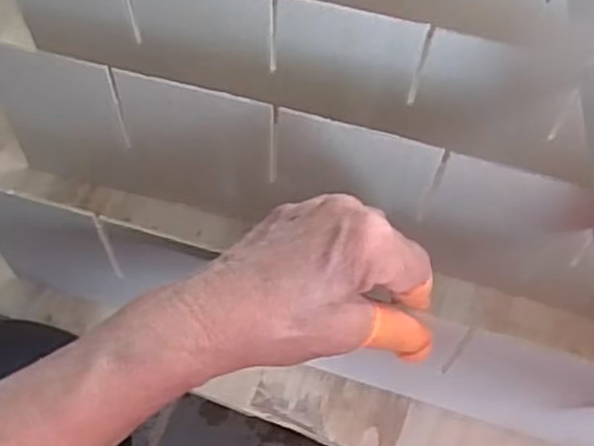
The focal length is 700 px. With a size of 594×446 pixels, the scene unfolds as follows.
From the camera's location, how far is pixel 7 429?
263 millimetres

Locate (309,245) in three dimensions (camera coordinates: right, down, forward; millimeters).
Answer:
(5, 10, 295)

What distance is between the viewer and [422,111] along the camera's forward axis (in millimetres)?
487

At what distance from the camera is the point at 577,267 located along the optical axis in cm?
43.4

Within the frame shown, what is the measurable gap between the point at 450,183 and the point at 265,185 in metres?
0.122

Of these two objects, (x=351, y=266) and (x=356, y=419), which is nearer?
(x=351, y=266)

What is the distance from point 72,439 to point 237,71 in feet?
1.009

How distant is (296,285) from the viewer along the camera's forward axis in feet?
0.951

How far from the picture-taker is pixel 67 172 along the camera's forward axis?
513 millimetres

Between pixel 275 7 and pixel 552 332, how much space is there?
281 mm

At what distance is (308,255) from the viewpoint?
293 mm

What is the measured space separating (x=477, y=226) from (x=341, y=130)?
0.357 feet

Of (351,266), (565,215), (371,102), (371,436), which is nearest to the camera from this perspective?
(351,266)

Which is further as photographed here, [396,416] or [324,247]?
[396,416]

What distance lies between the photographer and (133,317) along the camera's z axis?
11.24 inches

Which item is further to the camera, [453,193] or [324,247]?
[453,193]

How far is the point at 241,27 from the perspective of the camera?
460 mm

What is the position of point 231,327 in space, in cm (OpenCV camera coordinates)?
(-2.6, 4.2, 28.2)

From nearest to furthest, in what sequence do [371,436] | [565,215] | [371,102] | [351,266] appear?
[351,266], [565,215], [371,436], [371,102]

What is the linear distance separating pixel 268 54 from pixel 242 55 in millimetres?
20

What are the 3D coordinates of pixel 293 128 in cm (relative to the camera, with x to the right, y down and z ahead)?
(-0.2, -5.4, 40.2)

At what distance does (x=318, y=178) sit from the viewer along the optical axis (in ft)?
1.446

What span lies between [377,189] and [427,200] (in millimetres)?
31
